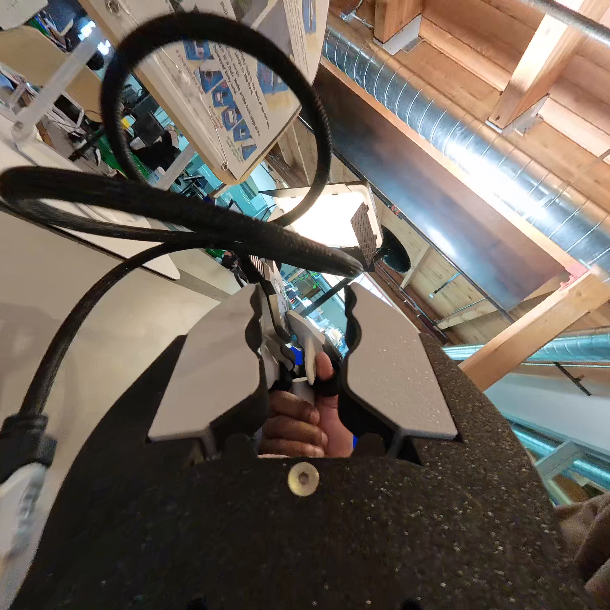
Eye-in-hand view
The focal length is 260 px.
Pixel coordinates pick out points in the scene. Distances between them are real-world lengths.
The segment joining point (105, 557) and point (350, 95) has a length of 3.47 m.
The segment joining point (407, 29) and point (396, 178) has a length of 1.19 m.
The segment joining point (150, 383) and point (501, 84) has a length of 2.99 m.
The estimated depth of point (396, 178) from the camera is 2.35 m.
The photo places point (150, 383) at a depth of 0.07 m.
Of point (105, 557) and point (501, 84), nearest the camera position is point (105, 557).
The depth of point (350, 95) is 2.66 m.
